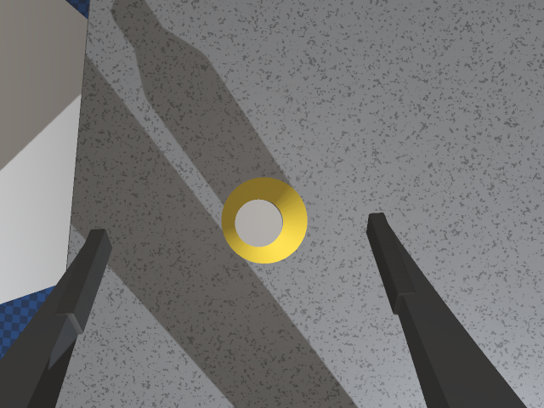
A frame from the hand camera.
camera distance pixel (65, 143) minus the bottle at (264, 220) (m): 0.689
closer one (pixel (68, 154), pixel (354, 173)): pixel (354, 173)
point-to-point distance the bottle at (264, 220)–pixel (65, 143) (m): 0.842
pixel (265, 376) z distance from camera (m): 0.408
